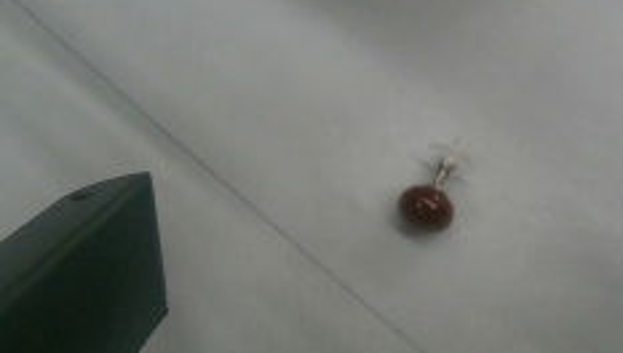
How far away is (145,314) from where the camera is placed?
91mm

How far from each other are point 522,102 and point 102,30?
10.1cm

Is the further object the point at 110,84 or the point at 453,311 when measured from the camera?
the point at 110,84

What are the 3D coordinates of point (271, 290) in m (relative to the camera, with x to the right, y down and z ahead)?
(-0.008, 0.023, 0.122)

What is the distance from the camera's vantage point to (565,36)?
12.9 centimetres

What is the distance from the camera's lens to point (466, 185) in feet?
0.401

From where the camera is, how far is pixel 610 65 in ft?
0.411

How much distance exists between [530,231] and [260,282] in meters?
0.057

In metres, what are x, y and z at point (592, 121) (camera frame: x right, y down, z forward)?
(0.063, -0.012, 0.122)

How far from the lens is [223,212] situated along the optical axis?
0.128 m

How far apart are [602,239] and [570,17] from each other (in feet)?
0.175

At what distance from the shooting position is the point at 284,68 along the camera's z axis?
13.7 cm

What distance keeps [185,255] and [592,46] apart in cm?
10.2

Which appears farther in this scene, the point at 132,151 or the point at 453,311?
the point at 132,151

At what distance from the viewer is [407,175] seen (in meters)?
0.125

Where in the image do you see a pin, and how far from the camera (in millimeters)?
[426,204], 114 millimeters

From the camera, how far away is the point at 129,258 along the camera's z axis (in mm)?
86
